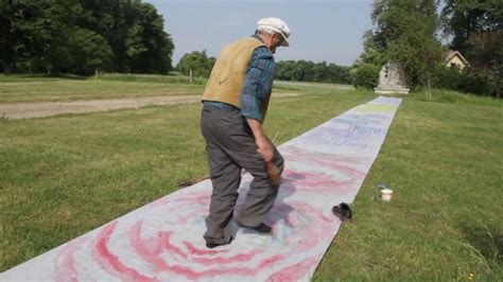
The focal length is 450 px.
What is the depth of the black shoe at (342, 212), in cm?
418.8
